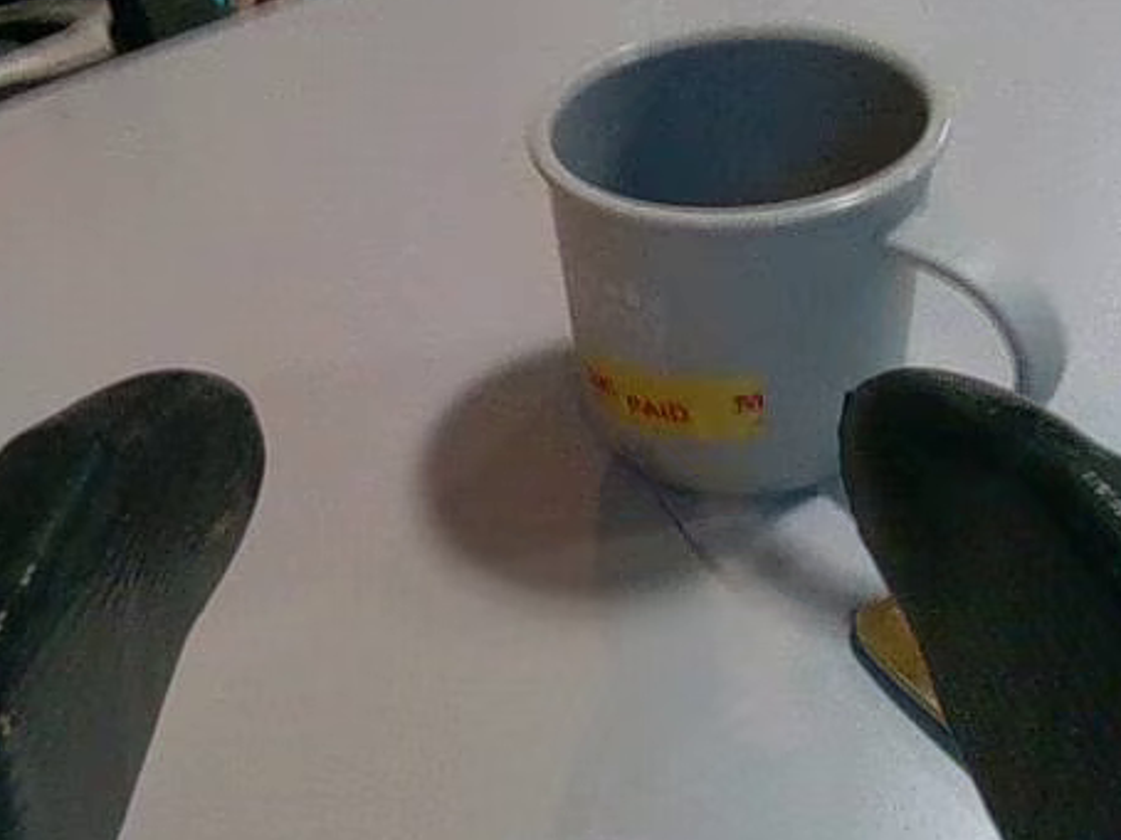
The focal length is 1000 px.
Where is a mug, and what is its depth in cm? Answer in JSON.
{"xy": [749, 250], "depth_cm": 17.5}
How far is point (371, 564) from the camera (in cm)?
22.0
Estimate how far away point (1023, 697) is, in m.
0.075
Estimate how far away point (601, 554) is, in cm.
21.1
